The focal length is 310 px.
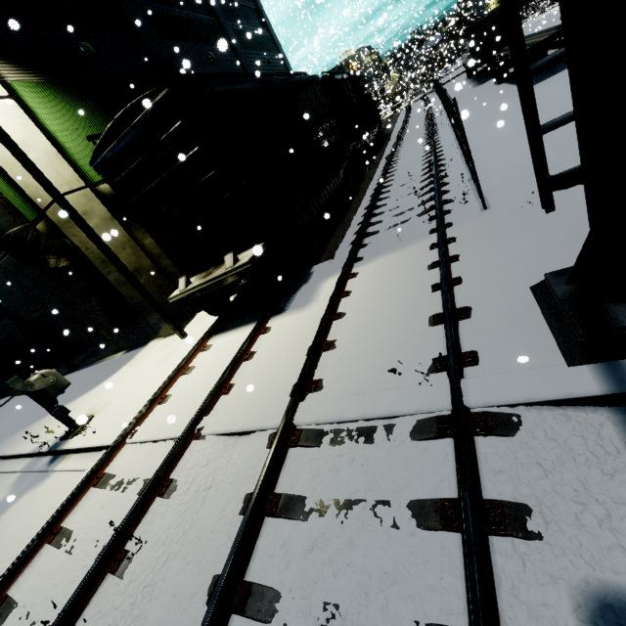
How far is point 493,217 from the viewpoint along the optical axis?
19.0 ft

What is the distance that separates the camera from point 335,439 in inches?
143

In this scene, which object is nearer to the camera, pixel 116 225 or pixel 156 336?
pixel 116 225

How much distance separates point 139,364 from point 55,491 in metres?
3.98

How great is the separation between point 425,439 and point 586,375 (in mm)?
1468

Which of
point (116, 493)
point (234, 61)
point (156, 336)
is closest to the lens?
point (116, 493)

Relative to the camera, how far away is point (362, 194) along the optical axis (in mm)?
13703

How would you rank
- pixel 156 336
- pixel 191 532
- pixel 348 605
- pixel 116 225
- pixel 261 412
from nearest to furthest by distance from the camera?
pixel 348 605 < pixel 191 532 < pixel 261 412 < pixel 116 225 < pixel 156 336

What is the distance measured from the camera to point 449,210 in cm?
697

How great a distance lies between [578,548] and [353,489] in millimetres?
1682

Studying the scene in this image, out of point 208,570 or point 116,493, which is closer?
point 208,570

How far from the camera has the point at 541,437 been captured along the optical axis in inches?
102

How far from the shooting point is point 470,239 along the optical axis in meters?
5.56

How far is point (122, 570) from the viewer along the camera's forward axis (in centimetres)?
369

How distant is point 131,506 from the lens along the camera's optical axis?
4.59m

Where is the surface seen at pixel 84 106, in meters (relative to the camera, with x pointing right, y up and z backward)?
(-7.27, 6.59, -9.97)

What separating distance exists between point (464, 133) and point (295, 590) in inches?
270

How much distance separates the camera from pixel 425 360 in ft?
12.5

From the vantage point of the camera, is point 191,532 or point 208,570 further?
point 191,532

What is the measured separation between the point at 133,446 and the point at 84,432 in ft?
9.22

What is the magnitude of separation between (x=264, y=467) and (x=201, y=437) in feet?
6.18

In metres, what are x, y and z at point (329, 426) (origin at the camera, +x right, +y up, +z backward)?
(0.20, -1.39, -3.82)

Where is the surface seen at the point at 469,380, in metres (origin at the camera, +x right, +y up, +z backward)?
(1.61, -0.69, -3.23)
